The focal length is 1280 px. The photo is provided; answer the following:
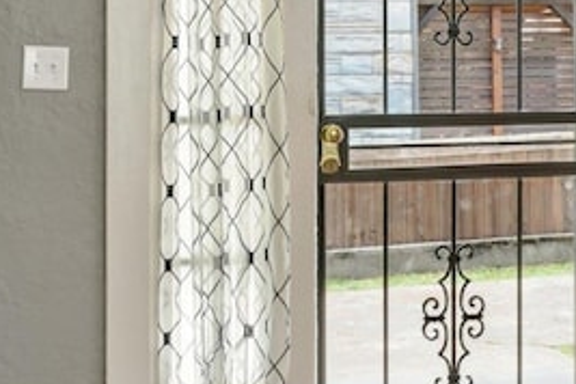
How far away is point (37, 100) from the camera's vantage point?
11.0 feet

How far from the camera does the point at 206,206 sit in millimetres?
3427

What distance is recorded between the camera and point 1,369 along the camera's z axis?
11.1 feet

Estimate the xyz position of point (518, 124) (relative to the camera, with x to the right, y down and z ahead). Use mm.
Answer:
(701, -207, 3849)

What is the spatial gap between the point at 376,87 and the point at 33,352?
123 centimetres

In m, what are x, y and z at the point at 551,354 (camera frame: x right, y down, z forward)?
(0.84, 0.52, 4.03)

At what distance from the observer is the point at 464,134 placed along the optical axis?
12.6ft

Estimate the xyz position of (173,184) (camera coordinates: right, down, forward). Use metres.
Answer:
(-0.30, -0.02, 3.41)

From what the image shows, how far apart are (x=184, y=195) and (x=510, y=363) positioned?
48.6 inches

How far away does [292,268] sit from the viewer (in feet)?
11.5

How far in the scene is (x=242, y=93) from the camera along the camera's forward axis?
3427 millimetres

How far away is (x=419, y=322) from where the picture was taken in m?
3.89

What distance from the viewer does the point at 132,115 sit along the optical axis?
11.1 feet

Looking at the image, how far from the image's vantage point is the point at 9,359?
133 inches

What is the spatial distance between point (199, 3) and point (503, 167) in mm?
1084

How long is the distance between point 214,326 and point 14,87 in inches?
32.0

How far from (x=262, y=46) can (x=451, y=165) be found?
0.75m

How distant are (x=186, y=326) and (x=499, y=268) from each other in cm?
103
